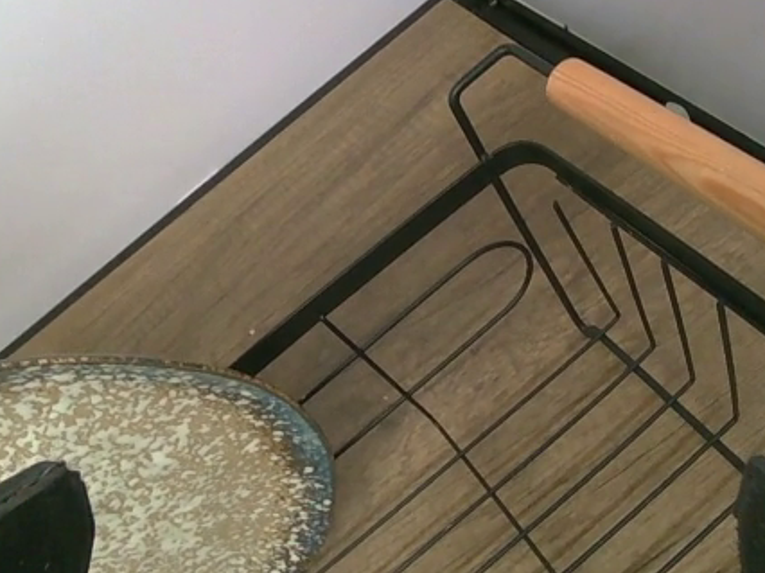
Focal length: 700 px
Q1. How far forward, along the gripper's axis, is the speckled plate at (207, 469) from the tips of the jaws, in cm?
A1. 16.1 cm.

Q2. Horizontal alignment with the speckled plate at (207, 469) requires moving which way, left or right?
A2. Left.

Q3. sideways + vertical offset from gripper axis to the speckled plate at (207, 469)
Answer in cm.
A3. 8.7 cm to the left, 14.1 cm down.

